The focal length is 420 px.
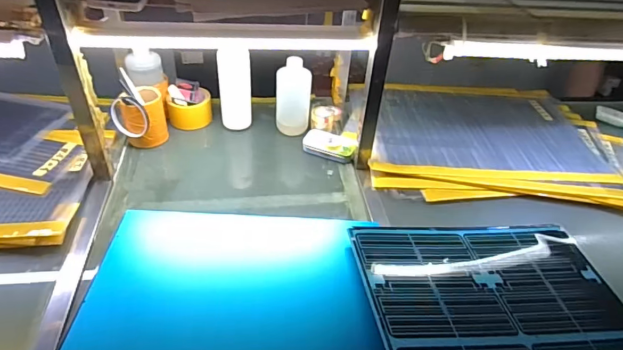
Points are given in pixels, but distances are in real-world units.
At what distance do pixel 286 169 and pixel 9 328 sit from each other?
0.592 m

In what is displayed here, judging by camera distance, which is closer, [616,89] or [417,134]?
[417,134]

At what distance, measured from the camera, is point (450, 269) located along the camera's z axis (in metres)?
0.674

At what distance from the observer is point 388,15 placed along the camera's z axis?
2.211 ft

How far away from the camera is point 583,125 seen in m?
1.058

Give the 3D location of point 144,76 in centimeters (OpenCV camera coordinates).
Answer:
(-34.6, -20.3, 87.8)

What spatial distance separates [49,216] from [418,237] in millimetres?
617

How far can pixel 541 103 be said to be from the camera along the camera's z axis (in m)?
1.120

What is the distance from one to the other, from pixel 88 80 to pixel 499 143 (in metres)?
0.846

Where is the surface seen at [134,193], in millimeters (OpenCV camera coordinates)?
(-319, 34, 766)

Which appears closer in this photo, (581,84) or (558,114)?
(558,114)

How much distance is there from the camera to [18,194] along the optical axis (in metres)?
0.730

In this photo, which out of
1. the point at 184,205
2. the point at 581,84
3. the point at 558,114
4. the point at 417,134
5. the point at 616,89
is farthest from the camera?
the point at 616,89

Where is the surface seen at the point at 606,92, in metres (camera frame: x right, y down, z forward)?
(1.444, -0.403, 2.080)

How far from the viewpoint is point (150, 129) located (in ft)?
2.821

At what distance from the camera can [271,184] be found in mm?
1003

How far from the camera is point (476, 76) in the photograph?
1853 millimetres

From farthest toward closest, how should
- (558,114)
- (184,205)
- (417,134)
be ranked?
1. (558,114)
2. (417,134)
3. (184,205)

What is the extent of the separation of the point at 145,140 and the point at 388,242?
0.524 meters

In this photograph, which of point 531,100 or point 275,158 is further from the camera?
point 531,100

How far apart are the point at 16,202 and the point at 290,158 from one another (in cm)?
53.0

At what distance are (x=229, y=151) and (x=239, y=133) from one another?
0.164ft

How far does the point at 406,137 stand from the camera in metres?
0.959
